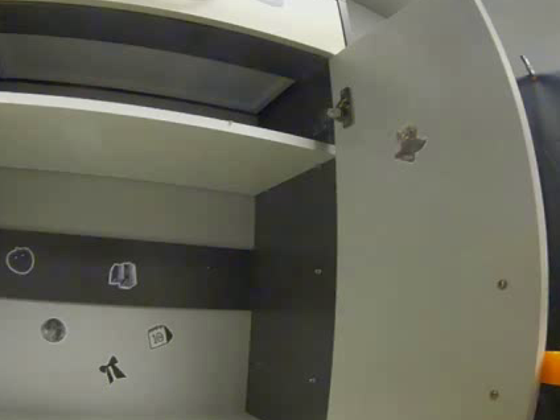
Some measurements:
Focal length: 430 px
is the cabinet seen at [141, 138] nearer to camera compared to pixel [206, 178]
Yes.
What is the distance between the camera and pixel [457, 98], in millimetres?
355 mm.
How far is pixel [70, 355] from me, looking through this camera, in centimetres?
54.6 cm.
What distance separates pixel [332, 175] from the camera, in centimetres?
54.3 cm.
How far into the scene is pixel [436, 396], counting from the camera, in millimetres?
319 mm.
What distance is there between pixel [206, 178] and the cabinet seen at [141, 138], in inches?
6.9 in.
